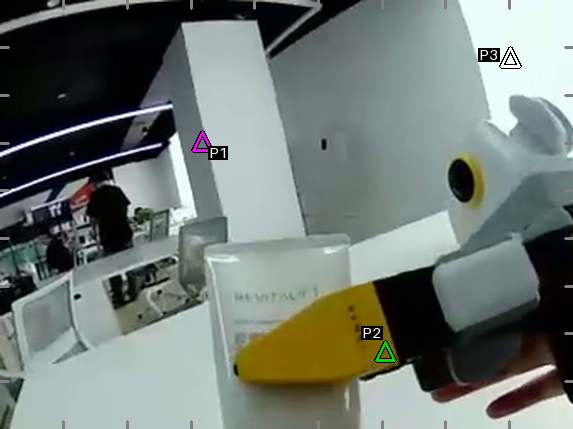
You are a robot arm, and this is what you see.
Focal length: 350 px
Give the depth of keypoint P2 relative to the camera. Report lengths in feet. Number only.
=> 0.3
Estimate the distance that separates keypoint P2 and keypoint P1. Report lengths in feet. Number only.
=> 9.5
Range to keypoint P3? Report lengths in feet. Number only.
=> 6.3
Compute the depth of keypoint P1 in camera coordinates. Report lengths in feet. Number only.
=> 9.3
